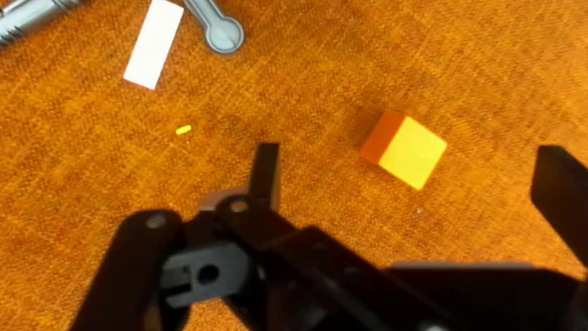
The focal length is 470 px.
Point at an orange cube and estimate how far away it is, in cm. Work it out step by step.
Location: (405, 150)
Edge pixels: (372, 129), (435, 166)
Apparent size = √((435 - 372)² + (166 - 129)²) = 73 px
True size ≈ 3.4 cm
Depth = focal length × true size / apparent size = 470 × 3.4 / 73 = 21.9 cm
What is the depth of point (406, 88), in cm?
23.2
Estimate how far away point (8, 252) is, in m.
0.192
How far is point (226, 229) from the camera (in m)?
0.108
